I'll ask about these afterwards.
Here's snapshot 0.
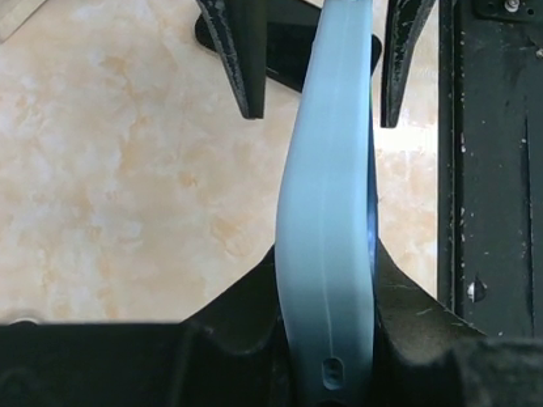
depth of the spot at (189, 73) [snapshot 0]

approx. 42.7cm

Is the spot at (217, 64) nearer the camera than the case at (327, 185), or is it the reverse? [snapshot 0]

the case at (327, 185)

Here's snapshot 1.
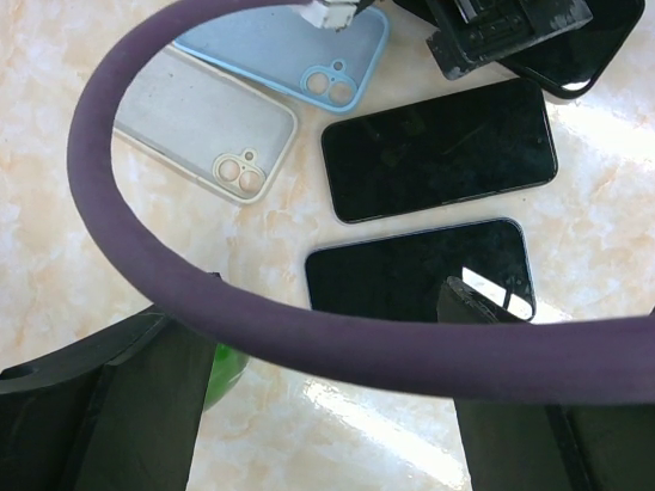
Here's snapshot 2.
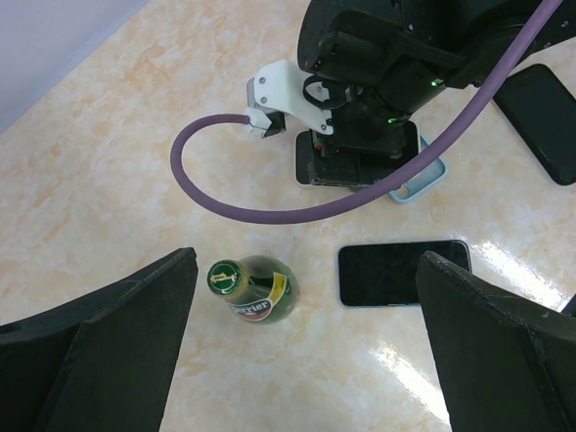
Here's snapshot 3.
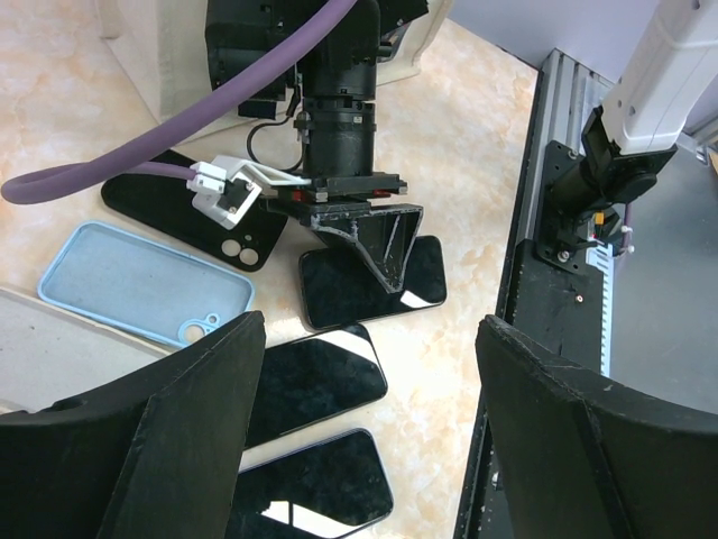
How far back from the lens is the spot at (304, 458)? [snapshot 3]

approx. 34.2cm

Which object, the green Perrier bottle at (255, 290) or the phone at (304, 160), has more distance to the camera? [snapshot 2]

the phone

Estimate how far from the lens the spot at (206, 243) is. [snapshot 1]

approx. 34.7cm

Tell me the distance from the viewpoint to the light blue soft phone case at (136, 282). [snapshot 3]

approx. 35.5cm

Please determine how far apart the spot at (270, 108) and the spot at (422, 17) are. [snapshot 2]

approx. 13.3cm

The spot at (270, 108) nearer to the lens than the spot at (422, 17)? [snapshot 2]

no

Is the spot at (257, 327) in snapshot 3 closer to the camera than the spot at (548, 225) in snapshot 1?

yes

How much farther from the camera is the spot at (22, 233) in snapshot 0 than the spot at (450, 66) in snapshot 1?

19.3cm

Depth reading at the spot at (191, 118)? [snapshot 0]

approx. 42.1cm

